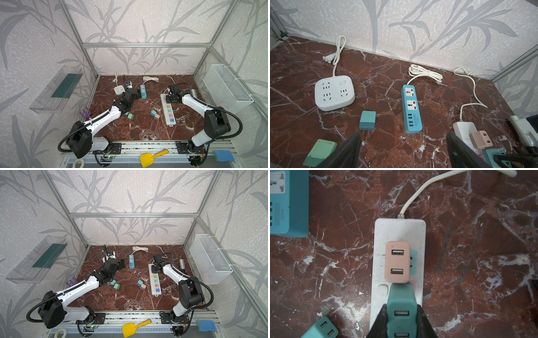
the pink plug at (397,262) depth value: 9.6 centimeters
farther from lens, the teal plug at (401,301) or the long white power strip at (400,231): the long white power strip
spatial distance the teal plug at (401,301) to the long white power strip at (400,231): 9.4 centimeters
